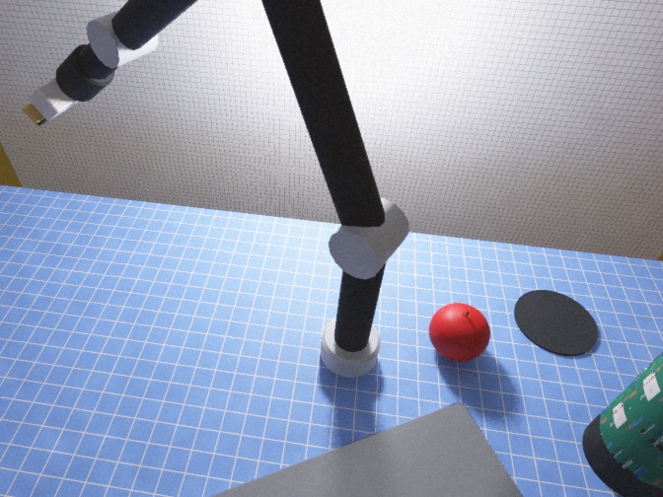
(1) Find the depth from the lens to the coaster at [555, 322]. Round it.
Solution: around 0.64 metres
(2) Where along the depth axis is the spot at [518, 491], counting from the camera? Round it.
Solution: around 0.49 metres
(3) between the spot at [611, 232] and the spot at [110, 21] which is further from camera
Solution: the spot at [611, 232]
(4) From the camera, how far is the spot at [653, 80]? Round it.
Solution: around 0.73 metres
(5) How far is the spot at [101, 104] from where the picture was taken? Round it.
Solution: around 0.84 metres
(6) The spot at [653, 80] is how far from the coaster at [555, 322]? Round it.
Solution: around 0.39 metres
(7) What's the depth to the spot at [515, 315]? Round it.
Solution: around 0.65 metres
